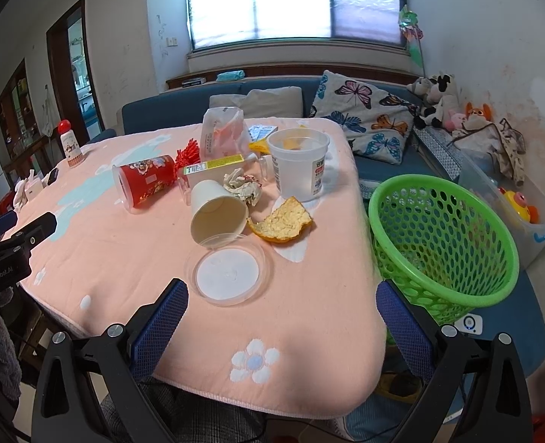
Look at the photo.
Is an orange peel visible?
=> yes
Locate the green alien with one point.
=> not found
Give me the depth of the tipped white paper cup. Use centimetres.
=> 28.0 cm
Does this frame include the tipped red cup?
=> yes
